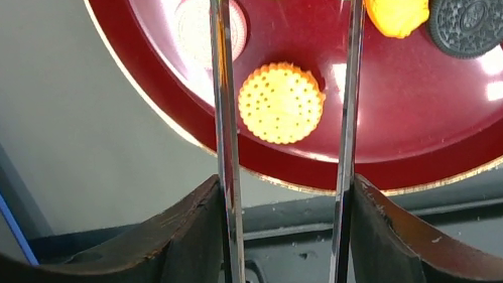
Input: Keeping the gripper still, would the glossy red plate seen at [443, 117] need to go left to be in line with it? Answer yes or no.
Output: Yes.
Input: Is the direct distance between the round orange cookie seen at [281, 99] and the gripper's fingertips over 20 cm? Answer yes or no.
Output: No.
